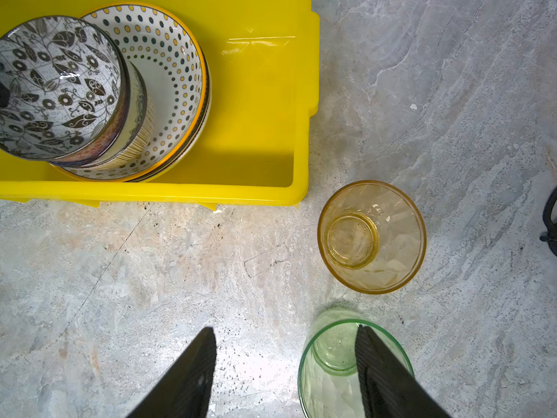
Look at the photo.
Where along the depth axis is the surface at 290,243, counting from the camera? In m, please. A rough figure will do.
Roughly 0.28 meters.
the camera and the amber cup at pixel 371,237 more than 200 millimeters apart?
yes
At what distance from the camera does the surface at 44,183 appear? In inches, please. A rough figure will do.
Somewhere near 8 inches.
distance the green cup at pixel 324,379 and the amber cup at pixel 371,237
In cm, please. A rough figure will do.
Straight line: 15 centimeters.
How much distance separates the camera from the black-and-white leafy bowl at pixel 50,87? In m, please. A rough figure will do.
It's roughly 0.23 meters from the lens.
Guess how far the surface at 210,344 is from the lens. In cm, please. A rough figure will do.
Depth: 9 centimeters.
